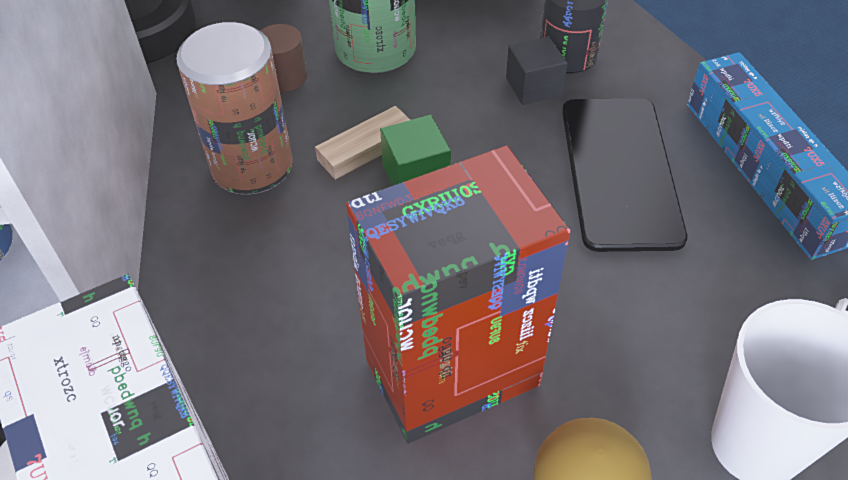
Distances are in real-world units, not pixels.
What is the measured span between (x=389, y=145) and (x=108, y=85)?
0.206 meters

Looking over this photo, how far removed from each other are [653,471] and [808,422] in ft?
0.392

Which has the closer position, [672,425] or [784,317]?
[784,317]

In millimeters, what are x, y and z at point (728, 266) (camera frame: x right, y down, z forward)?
(224, 19, 624)

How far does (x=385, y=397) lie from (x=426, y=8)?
420 millimetres

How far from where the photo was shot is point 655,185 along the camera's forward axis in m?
0.663

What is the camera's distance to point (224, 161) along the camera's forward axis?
2.102ft

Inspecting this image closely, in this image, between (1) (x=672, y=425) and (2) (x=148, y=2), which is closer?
(1) (x=672, y=425)

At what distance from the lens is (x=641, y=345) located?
583 millimetres

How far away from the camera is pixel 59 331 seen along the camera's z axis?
341mm

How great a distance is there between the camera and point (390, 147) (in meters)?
0.645

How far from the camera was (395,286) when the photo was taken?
1.356ft

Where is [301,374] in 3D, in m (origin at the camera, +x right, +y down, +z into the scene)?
(-0.083, 0.091, 0.573)

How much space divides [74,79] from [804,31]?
6.051 ft

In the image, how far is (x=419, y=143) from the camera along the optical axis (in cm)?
64.7

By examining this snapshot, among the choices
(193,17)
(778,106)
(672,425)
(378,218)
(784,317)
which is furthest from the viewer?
(193,17)

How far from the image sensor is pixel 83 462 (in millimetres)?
307
